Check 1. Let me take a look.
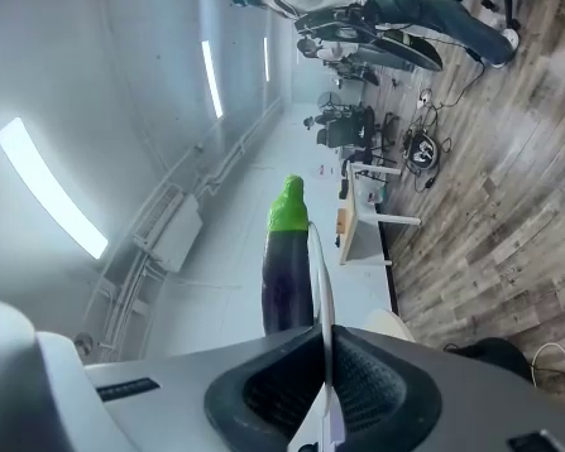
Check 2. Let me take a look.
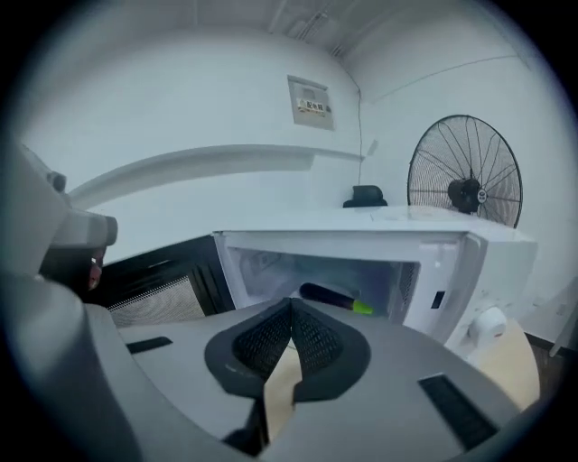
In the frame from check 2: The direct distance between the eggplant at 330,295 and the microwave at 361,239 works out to 0.16 m.
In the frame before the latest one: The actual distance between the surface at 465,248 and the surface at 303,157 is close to 3.97 m.
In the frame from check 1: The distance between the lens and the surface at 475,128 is 0.83 m.
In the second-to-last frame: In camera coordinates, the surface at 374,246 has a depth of 2.55 m.
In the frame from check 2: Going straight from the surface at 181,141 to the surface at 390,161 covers 1.76 m.
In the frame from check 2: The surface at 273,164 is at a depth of 1.05 m.
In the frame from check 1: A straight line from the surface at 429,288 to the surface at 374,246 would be 1.23 m long.
